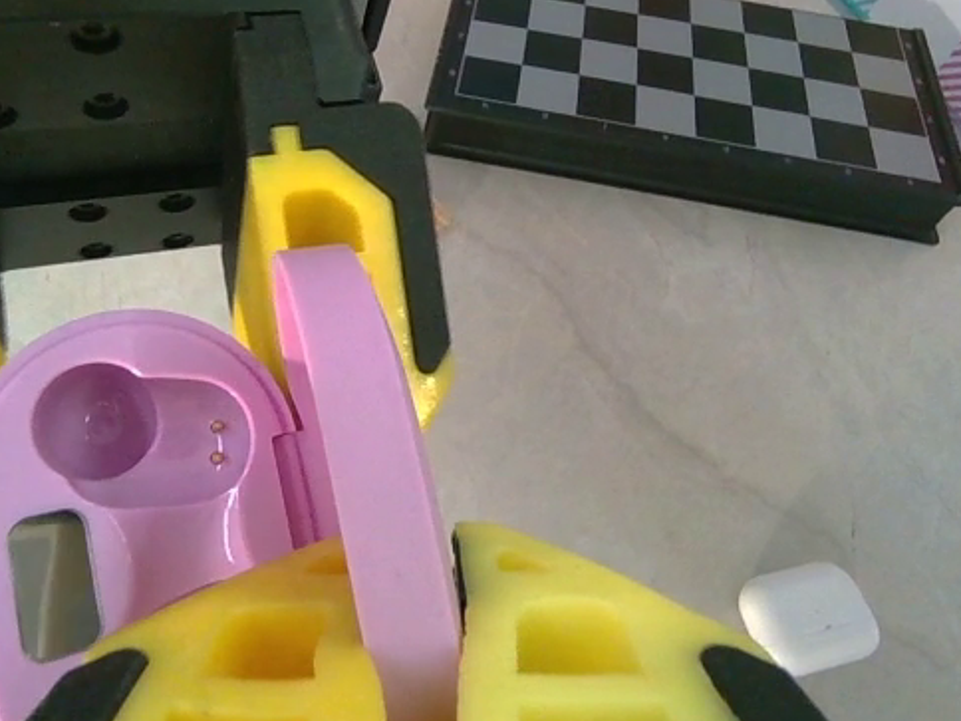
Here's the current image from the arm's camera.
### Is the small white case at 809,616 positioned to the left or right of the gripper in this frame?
right

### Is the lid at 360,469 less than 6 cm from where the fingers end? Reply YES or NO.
YES

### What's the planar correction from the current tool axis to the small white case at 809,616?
18.3 cm right and 23.0 cm down

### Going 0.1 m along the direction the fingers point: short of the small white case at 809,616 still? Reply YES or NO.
YES

